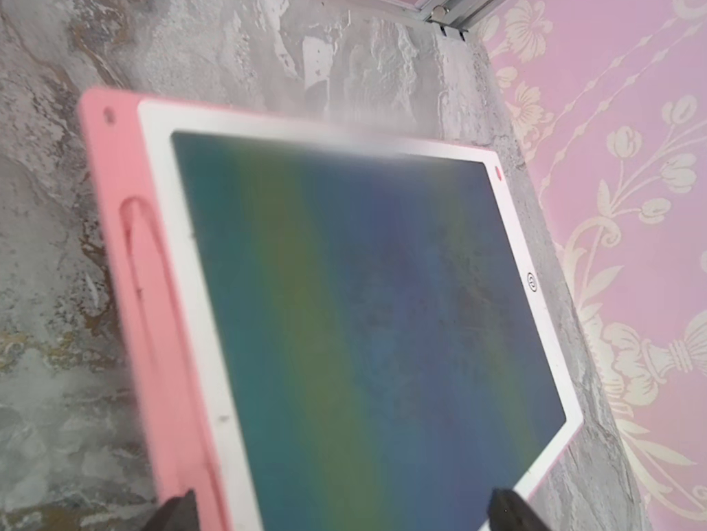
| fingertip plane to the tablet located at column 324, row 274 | 3.9 inches. |
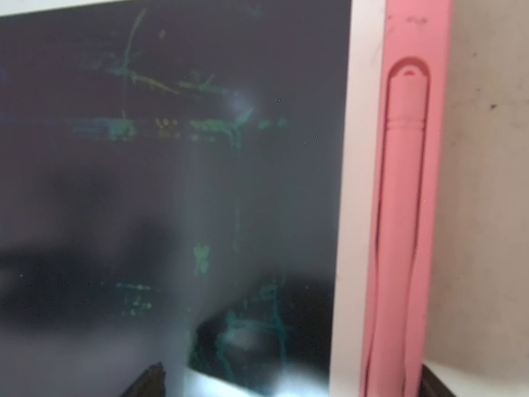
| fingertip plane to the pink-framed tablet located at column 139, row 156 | 1.3 inches. |
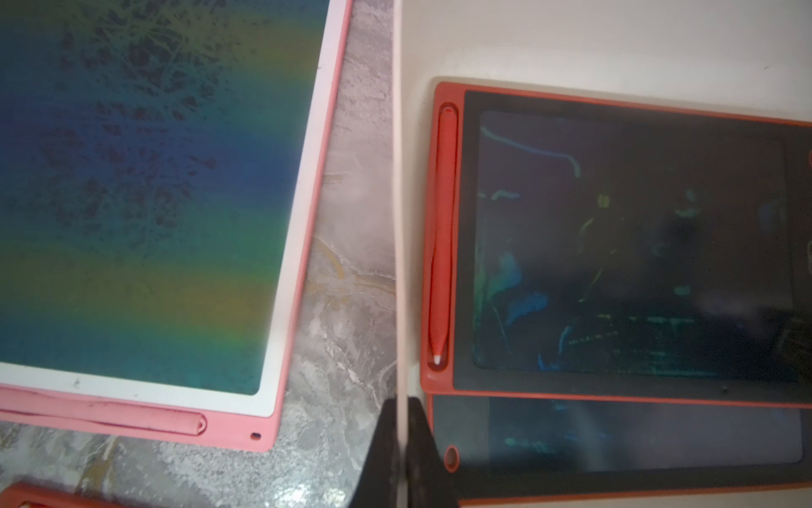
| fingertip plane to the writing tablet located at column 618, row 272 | 2.6 inches. |
